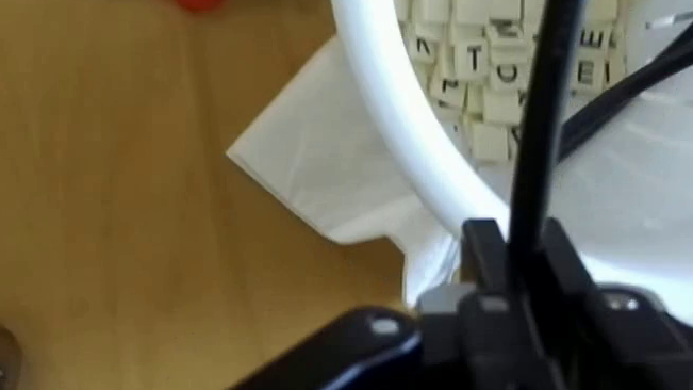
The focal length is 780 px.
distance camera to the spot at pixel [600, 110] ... 40 centimeters
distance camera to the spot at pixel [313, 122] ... 39 centimeters
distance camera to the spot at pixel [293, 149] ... 39 centimeters
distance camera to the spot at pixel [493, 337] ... 12 centimeters
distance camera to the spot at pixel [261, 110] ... 39 centimeters
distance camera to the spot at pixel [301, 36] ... 39 centimeters
